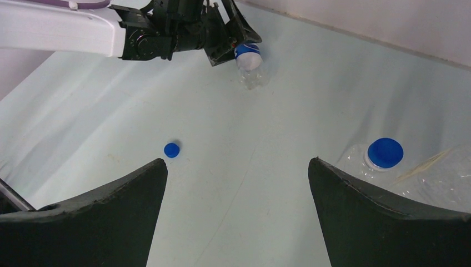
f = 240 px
If a gradient fades the image to black at its top edge, which of the bottle at pixel 252,73 or the small round blue plastic cap at pixel 385,149 would be dimmed more? the bottle
If this image were rotated 180 degrees, on which side of the small round blue plastic cap at pixel 385,149 would the bottle at pixel 252,73 be, right or left? right
Suppose the small round blue plastic cap at pixel 385,149 gets towed away from the bottle at pixel 252,73. Which side of the small round blue plastic cap at pixel 385,149 is at the front, left or right? right
With only the camera's flash lighting them and equally reflective surfaces, which should I tell someone will look brighter, the bottle at pixel 252,73 or the small round blue plastic cap at pixel 385,149? the small round blue plastic cap
Would the small round blue plastic cap at pixel 385,149 need a longer hook than the bottle at pixel 252,73 to pull it in to the camera? no
